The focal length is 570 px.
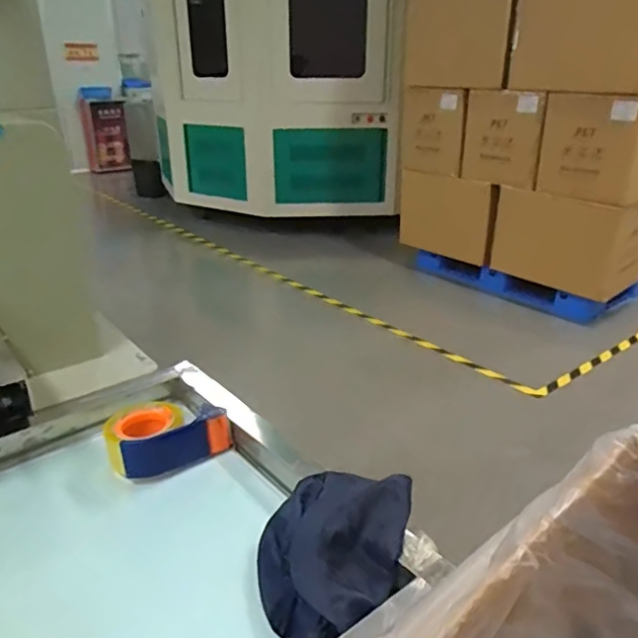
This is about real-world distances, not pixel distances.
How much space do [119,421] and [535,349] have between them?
2.316 metres

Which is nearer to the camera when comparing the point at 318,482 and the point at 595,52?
the point at 318,482

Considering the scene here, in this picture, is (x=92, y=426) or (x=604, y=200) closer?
(x=92, y=426)

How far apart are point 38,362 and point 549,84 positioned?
6.796 ft

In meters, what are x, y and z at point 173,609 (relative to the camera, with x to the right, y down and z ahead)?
(-0.196, 0.392, 0.768)

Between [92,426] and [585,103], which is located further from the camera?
[585,103]

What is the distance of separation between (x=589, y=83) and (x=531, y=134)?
0.301 meters

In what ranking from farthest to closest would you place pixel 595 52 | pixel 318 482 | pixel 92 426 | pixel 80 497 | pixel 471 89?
pixel 471 89 > pixel 595 52 > pixel 92 426 > pixel 80 497 > pixel 318 482

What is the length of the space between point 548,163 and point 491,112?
34.2cm

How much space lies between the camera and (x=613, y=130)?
2.103m

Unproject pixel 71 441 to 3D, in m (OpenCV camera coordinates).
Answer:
(-0.363, 0.180, 0.837)

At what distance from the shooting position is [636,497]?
357 mm

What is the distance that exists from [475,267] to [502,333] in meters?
0.355

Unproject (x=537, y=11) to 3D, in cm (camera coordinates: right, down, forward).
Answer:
(83.0, -116.7, 216.3)

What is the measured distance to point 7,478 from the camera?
2.445ft

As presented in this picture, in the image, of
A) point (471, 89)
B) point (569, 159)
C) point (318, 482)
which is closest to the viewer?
point (318, 482)

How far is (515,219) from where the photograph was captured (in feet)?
8.465

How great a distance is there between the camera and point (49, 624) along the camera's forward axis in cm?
71.4

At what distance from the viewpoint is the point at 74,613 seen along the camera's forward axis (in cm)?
72.9

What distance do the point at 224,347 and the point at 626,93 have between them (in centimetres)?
175.0

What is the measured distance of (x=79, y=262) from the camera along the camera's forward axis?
44.06 inches

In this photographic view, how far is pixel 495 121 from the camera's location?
2440mm

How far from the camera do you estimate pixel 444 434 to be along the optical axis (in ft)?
6.106
